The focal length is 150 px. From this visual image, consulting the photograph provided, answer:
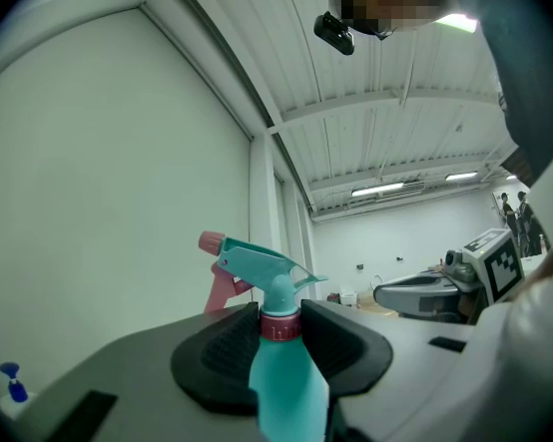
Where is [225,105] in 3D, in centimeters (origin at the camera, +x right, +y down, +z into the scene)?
(-46.5, -105.6, 113.9)

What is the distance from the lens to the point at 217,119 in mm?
1016

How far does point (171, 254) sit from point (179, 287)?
13.6 centimetres

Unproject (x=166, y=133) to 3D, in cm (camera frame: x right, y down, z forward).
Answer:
(-52.0, -41.8, 56.1)

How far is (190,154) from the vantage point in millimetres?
711

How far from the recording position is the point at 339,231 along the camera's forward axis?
3.88 m

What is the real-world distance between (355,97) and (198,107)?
1.65 meters

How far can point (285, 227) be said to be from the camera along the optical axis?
2.16 metres

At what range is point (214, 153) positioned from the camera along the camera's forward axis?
92.4 centimetres

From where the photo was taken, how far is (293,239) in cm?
210.0

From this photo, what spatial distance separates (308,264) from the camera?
262.3 centimetres

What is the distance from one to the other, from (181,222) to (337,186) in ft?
9.66

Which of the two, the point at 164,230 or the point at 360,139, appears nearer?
the point at 164,230

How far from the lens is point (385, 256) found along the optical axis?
3.30 metres

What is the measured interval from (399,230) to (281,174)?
3.46 m

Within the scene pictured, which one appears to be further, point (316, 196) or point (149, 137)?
point (316, 196)

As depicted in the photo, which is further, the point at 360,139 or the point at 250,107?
the point at 360,139

